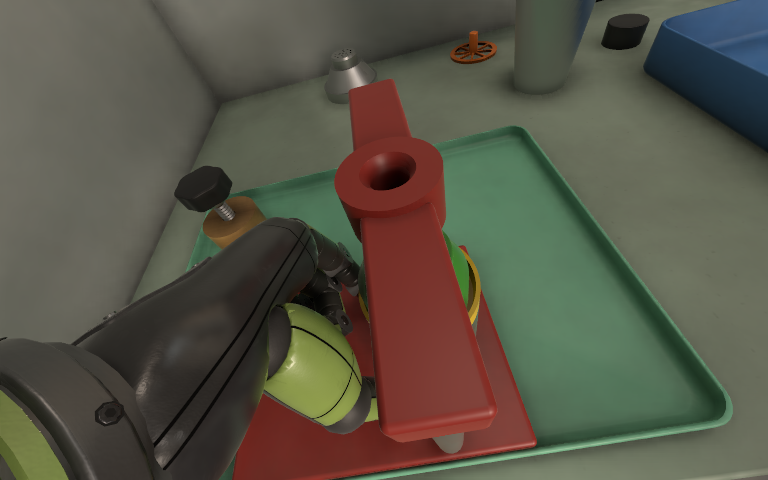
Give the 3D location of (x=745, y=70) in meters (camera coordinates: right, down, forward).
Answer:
(0.310, -0.145, 0.260)

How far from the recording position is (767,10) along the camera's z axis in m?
0.34

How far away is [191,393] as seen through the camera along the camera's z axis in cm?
6.3

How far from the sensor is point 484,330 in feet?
0.65

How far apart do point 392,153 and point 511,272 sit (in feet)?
0.58

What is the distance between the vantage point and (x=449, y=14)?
1.631ft

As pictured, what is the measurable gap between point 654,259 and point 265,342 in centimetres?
27.3

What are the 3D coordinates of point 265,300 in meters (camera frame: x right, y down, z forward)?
(-0.036, 0.018, 0.091)

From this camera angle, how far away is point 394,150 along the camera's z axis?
99 mm

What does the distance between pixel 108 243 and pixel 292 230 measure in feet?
0.97

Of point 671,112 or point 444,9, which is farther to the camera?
point 444,9

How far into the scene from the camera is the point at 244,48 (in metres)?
0.50

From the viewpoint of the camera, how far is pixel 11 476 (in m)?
0.04

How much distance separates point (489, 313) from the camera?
8.10 inches

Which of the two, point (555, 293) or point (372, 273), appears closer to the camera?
point (372, 273)

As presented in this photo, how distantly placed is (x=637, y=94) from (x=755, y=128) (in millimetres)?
110

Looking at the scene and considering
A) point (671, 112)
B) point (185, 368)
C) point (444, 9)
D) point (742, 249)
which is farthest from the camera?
point (444, 9)

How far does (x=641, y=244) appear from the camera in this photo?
0.767ft

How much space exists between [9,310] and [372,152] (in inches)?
11.96

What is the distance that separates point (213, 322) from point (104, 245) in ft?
1.06

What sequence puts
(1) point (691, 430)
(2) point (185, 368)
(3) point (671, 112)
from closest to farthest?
1. (2) point (185, 368)
2. (1) point (691, 430)
3. (3) point (671, 112)

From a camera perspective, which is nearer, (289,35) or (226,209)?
(226,209)

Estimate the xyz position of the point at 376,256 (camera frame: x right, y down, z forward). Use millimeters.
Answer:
(-2, 4, 78)
